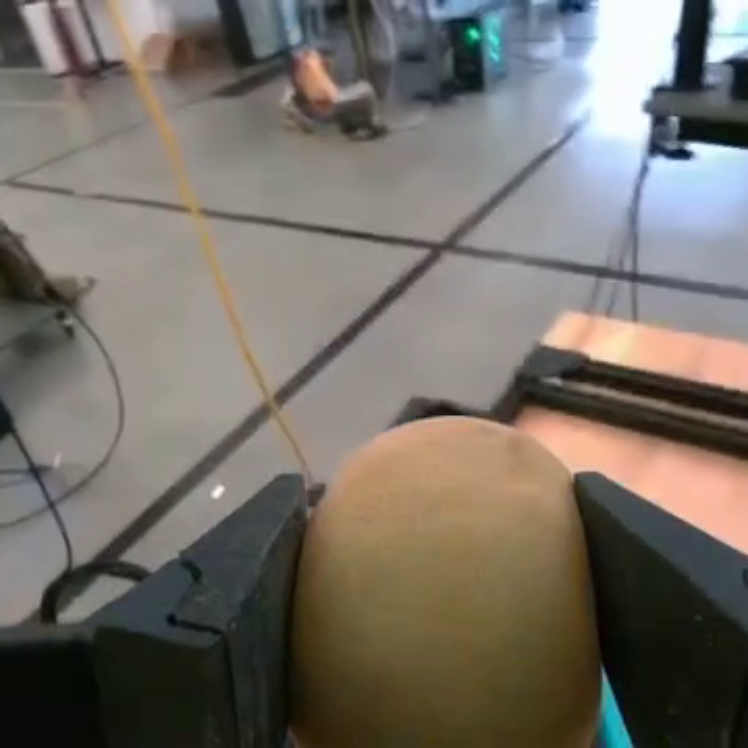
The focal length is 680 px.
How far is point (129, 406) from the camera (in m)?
2.336
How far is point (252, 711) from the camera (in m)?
0.076
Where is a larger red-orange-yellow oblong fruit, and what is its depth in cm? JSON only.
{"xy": [445, 657], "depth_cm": 8.4}
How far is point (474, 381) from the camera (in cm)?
214.3
